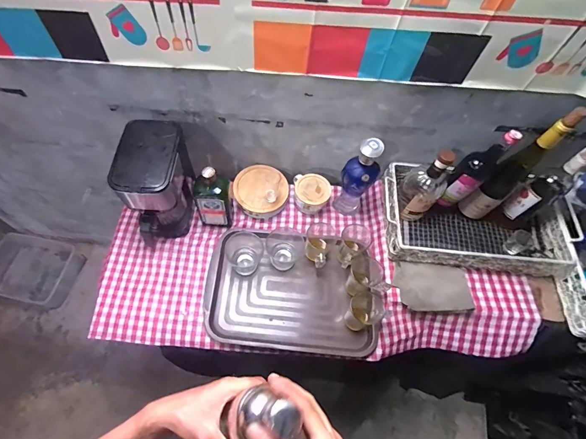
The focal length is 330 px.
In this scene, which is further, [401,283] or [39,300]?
[39,300]

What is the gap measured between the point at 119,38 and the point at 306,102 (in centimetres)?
40.8

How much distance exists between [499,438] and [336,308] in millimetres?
919

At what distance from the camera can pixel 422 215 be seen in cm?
90.8

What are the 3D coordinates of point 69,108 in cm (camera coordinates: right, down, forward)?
(-57.5, -28.5, 79.2)

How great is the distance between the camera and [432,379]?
1406 millimetres

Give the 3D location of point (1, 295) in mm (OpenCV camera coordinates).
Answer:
(-1336, 348, 1381)

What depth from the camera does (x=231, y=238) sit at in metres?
0.864

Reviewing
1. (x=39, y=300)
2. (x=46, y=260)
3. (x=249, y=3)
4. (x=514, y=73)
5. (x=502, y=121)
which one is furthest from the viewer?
(x=46, y=260)

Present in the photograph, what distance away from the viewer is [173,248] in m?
0.857

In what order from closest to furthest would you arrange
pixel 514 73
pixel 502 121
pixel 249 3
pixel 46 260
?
1. pixel 249 3
2. pixel 514 73
3. pixel 502 121
4. pixel 46 260

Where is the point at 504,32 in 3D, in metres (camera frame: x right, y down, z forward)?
(0.362, -0.325, 0.611)

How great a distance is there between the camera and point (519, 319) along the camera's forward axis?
2.688ft

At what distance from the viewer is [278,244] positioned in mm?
859

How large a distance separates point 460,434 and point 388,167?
3.684ft

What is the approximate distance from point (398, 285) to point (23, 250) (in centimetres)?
166.6

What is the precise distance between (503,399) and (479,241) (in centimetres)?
67.7

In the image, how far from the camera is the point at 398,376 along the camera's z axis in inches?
54.92

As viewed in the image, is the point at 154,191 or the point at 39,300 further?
the point at 39,300

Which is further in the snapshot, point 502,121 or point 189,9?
point 502,121

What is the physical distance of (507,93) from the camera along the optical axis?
721 mm

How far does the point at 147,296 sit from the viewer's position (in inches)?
31.40

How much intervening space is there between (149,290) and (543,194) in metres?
0.968
